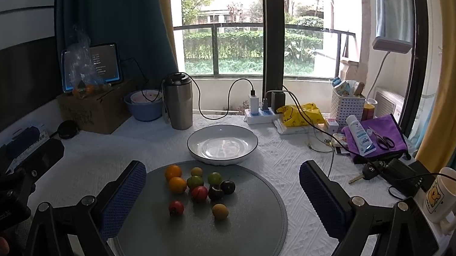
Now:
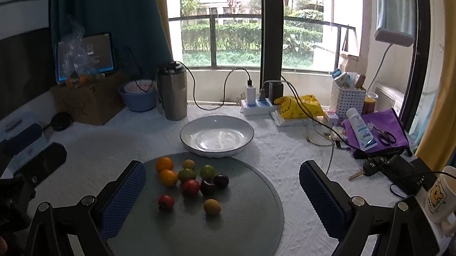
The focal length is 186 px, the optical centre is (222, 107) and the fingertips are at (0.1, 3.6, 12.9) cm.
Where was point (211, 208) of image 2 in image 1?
[219, 213]
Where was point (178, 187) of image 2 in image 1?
[187, 194]
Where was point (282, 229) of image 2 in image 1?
[286, 230]
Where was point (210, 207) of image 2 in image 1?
[218, 211]
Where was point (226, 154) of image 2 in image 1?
[232, 162]
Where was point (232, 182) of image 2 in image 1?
[238, 188]
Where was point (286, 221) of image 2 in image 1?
[290, 223]
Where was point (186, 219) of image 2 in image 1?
[195, 223]
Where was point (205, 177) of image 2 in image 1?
[212, 183]
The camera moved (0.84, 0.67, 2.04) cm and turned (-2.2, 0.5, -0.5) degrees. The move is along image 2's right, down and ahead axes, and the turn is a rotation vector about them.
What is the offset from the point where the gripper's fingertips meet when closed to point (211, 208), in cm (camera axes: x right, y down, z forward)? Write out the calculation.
Match in image 1: (219, 213)
Lens distortion: too large to triangulate
Depth by eye ≈ 25.8 cm
Right of the camera ≈ -1.7 cm
Down from the camera ≈ 15.8 cm
From the fingertips = (right, down, depth) - fingertips = (-1.7, 15.8, 25.8) - (0.1, 3.6, 12.9) = (-1.8, 12.2, 12.9) cm
If I closed now, would that point be between the fingertips? no
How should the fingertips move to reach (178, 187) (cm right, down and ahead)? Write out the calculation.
Match in image 1: (187, 194)
Lens distortion: small
Corrected for the turn = (187, 194) rotated by (2.2, -0.5, 0.5) degrees = (185, 185)
Disparity in x = 185 - 178 = 7 px, too small to triangulate
Depth by eye ≈ 31.8 cm
Right of the camera ≈ -8.2 cm
Down from the camera ≈ 15.1 cm
From the fingertips = (right, down, depth) - fingertips = (-8.2, 15.1, 31.8) - (0.1, 3.6, 12.9) = (-8.3, 11.5, 18.9) cm
If I closed now, would that point be between the fingertips? no
